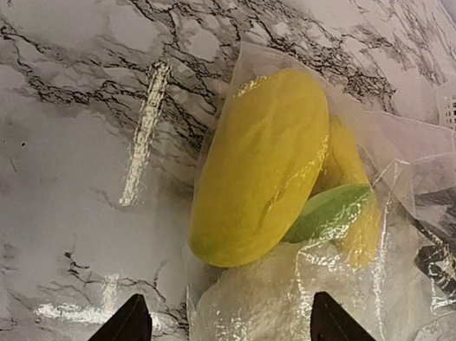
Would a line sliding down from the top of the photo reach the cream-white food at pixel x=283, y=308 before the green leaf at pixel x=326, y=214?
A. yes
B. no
B
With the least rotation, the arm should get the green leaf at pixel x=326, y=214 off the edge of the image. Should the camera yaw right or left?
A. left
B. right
A
